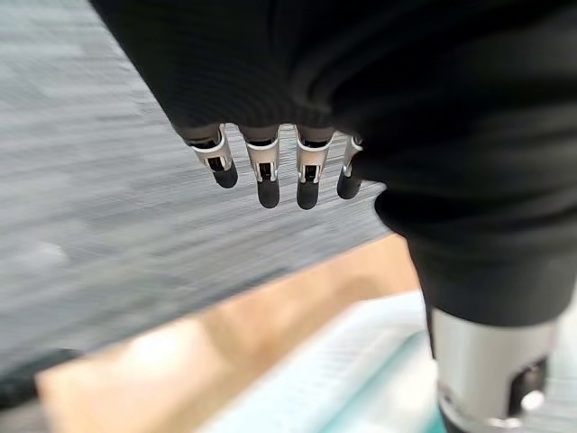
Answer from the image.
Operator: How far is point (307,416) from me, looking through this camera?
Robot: 147 millimeters
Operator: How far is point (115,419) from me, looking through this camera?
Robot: 167 millimeters
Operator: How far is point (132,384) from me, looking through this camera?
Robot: 176 millimeters
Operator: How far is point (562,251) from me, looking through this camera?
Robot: 52 millimeters
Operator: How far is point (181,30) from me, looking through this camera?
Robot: 58 millimeters
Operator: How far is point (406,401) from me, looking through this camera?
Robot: 142 millimeters
